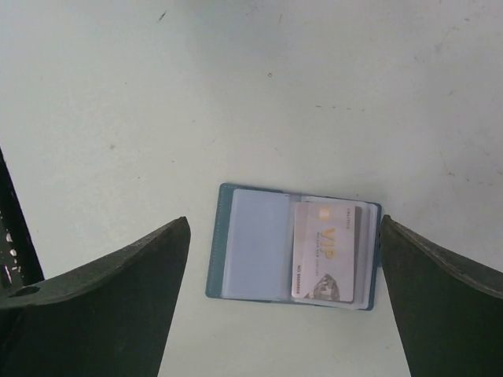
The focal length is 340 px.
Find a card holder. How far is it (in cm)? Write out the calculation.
Position in the image: (250, 271)
Opposite edges: (288, 302), (300, 195)
Apparent size = √((300 − 288)² + (302 − 195)²) = 108 px
Real size ≈ 9.8 cm
Depth = focal length × real size / apparent size = 340 × 9.8 / 108 = 30.9 cm
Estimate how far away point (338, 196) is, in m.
0.332
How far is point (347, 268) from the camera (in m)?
0.298
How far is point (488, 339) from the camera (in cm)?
7.0
